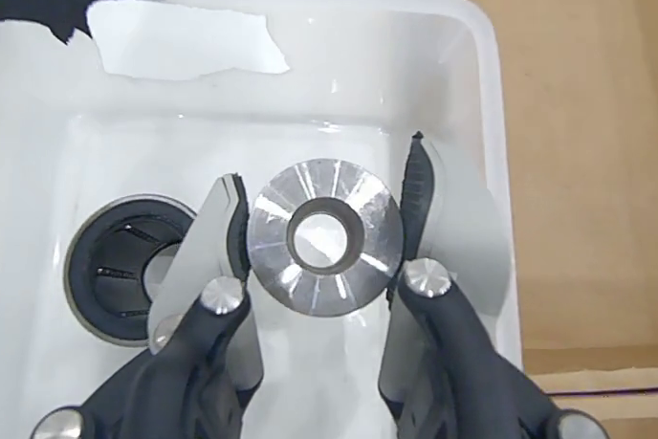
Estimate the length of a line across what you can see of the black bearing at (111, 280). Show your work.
Physical span ≈ 4.7 cm
Edge pixels: (92, 332), (145, 196)
Span in the image = √((145 − 92)² + (332 − 196)²) = 146 px
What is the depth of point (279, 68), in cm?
20.0
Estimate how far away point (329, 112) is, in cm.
24.2
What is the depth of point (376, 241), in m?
0.113
